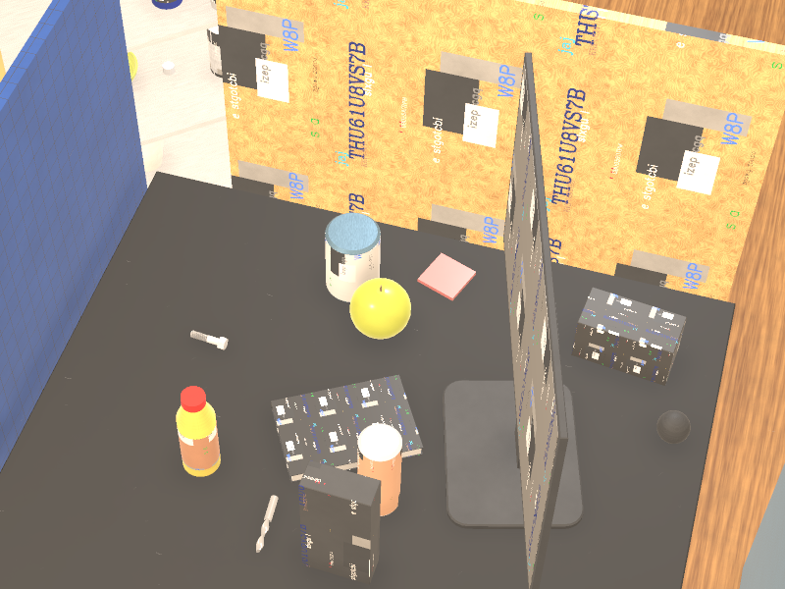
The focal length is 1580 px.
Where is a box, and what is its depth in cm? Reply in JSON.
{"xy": [628, 336], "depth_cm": 204.3}
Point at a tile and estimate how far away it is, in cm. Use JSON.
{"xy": [446, 277], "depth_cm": 218.5}
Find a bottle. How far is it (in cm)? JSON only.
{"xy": [197, 433], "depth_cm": 190.5}
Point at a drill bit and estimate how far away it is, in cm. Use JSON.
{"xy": [266, 522], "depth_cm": 193.4}
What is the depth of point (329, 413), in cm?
202.6
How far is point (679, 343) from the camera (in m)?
2.096
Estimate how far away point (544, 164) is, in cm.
250.1
